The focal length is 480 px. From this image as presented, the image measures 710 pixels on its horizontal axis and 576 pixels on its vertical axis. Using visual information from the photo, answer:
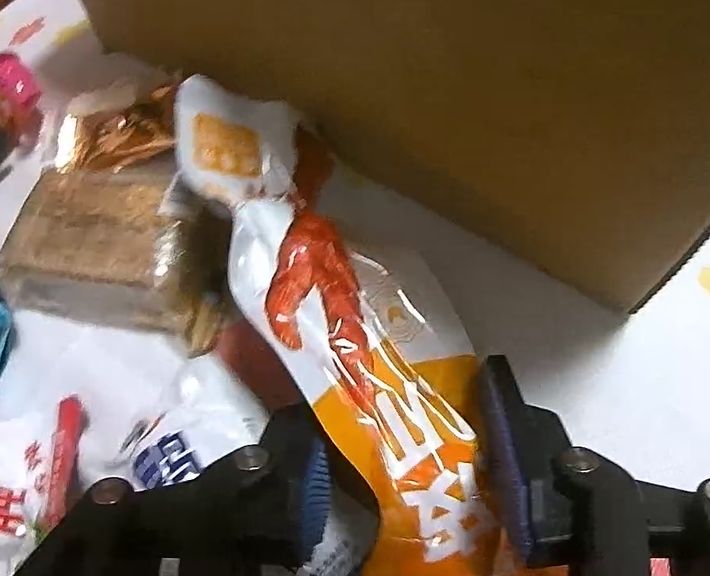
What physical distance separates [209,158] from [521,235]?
0.307 ft

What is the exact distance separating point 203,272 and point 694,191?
0.456ft

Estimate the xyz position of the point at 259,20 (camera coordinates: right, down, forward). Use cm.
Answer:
(-3.1, -8.1, 13.0)

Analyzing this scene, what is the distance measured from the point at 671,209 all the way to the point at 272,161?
11.0cm

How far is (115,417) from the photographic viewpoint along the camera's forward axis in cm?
13.7

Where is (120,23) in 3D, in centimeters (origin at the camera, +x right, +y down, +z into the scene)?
(-12.5, -13.0, 19.8)

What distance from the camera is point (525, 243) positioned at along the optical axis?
139 millimetres

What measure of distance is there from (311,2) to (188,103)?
0.05 m

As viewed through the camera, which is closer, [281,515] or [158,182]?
[281,515]

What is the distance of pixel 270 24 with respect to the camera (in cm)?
12.8

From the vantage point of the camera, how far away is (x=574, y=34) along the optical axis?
0.07m

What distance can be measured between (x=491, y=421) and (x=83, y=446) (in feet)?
0.41

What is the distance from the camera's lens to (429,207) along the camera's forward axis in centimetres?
15.8

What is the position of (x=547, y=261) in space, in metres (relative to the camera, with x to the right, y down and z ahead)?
(0.059, -0.007, 0.138)

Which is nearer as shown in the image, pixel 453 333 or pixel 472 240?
pixel 453 333

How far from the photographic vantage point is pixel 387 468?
0.10 metres

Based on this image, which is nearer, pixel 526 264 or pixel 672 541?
pixel 672 541

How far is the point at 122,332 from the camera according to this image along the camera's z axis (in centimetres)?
15.2

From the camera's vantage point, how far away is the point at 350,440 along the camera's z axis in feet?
0.33

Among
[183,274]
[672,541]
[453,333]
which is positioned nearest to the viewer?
[672,541]

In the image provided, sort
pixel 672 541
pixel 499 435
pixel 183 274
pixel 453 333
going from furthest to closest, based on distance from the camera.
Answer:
pixel 183 274 → pixel 453 333 → pixel 499 435 → pixel 672 541

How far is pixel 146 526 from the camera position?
0.07 m

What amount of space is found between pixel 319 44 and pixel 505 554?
139 mm
